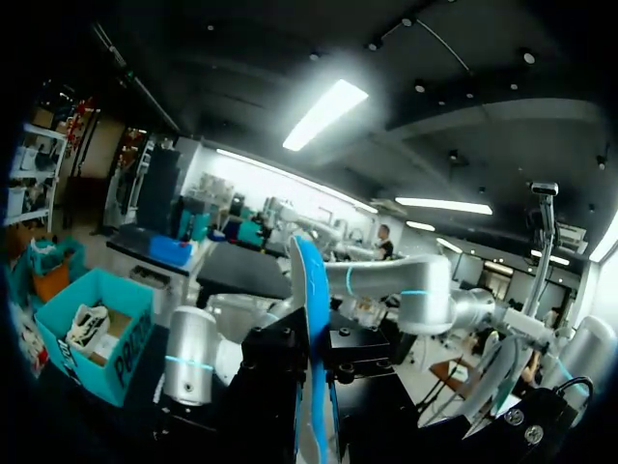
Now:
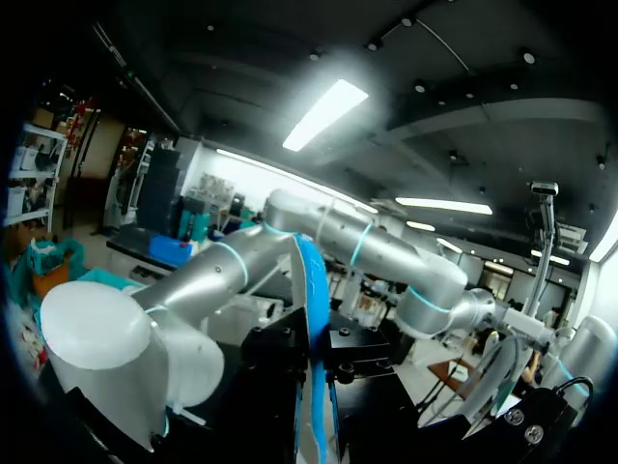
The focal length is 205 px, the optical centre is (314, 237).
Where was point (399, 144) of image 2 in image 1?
[399, 144]
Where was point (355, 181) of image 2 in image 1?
[355, 181]
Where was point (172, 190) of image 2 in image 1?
[172, 190]
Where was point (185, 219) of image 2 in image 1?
[185, 219]
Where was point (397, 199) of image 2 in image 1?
[397, 199]
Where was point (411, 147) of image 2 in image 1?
[411, 147]
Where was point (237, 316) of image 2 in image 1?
[236, 316]
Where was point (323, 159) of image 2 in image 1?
[323, 159]
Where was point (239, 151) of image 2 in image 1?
[240, 151]
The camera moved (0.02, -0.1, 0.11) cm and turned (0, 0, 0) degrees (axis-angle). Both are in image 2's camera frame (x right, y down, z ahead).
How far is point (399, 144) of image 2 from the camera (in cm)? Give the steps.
In image 1: (399, 144)
Lens distortion: too large to triangulate
Depth by eye ≈ 269.6 cm
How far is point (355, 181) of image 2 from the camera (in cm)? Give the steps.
In image 1: (355, 181)
Lens distortion: small
Corrected for the turn = (355, 181) rotated by (0, 0, 0) degrees = (355, 181)
Disparity in x = 355 - 355 = 0 px, too small to triangulate
Depth by eye ≈ 521.9 cm
